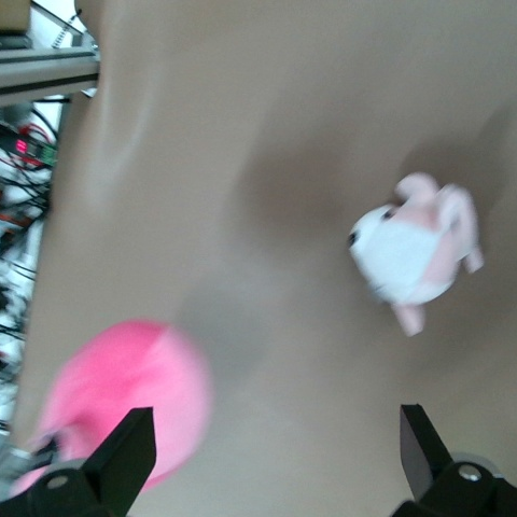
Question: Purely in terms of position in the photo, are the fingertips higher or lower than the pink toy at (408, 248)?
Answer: In the photo, the fingertips appear lower than the pink toy at (408, 248).

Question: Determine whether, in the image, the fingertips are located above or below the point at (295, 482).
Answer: In the image, the fingertips are above the point at (295, 482).

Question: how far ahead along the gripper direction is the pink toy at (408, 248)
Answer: Roughly 25.1 centimetres.

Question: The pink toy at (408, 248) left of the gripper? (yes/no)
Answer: no

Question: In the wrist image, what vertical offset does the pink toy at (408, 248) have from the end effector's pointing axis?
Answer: You need 4.3 centimetres up.

